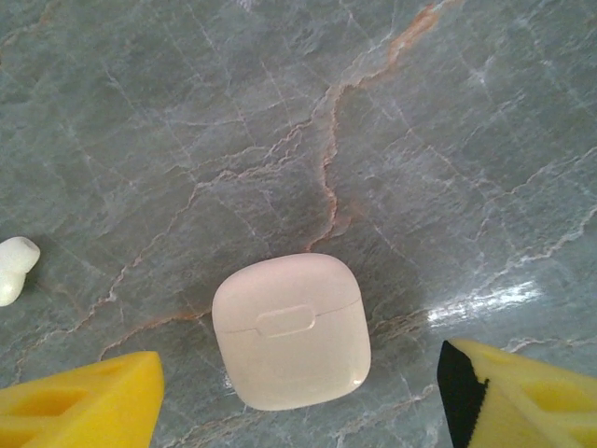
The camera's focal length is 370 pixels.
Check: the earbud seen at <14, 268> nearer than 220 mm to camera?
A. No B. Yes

B.

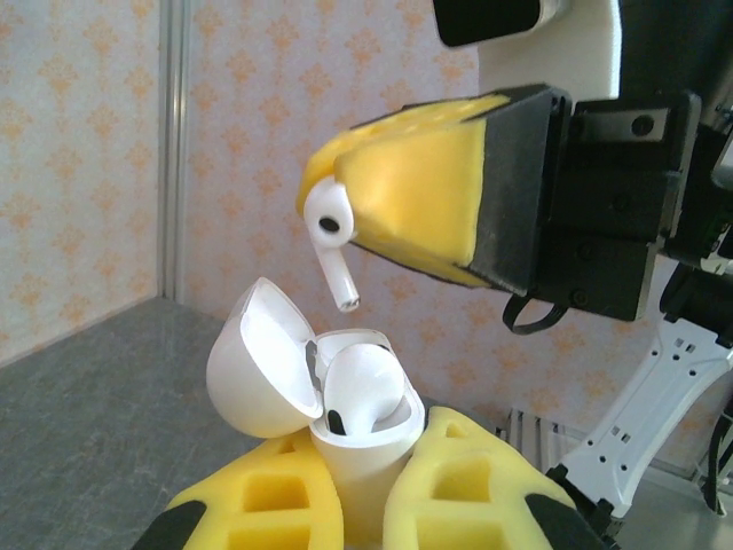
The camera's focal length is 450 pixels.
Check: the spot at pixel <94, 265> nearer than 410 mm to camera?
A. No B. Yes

A.

